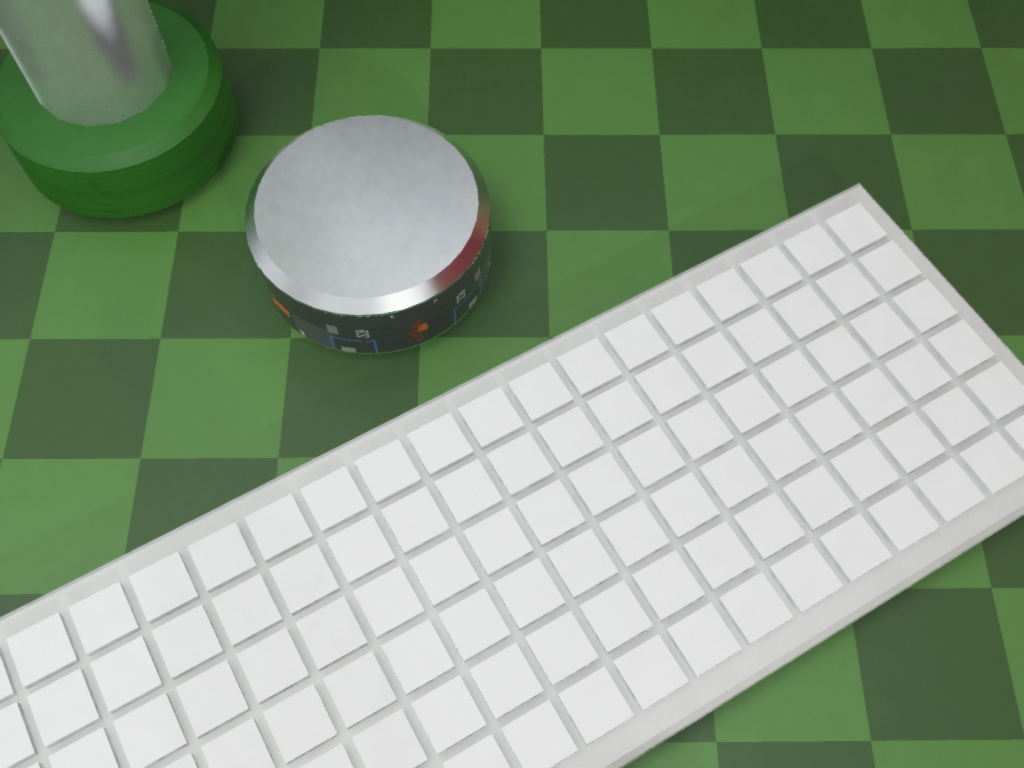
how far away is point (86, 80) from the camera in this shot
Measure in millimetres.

~354 mm.

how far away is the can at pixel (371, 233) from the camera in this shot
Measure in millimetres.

~353 mm.

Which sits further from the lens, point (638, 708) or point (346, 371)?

Point (346, 371).

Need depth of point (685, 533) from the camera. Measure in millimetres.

~325 mm.

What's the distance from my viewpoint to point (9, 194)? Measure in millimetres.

~402 mm.

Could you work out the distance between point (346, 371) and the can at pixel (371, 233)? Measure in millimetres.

~50 mm.

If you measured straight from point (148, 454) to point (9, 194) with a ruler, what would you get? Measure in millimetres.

~130 mm.

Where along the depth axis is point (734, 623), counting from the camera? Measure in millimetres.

~313 mm.

